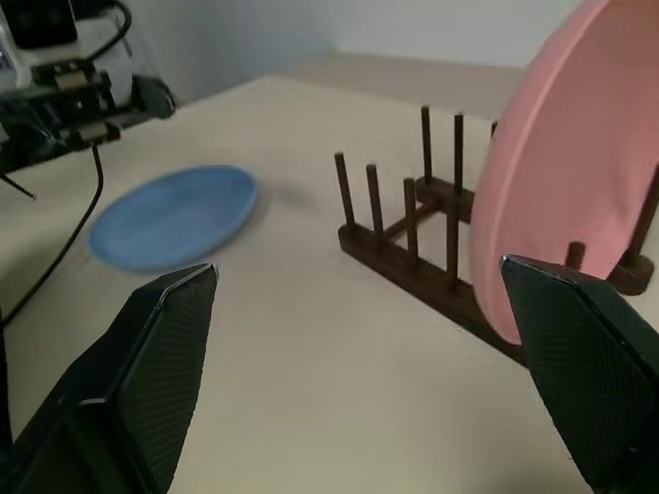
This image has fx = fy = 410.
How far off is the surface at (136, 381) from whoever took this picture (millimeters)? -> 61 mm
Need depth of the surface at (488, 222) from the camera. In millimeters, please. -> 157 mm
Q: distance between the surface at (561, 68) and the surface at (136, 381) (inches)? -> 6.3 in
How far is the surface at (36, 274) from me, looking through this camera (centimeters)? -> 43.4 cm
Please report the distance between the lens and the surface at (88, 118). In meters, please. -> 0.290 m
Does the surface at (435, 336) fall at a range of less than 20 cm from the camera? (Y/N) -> N
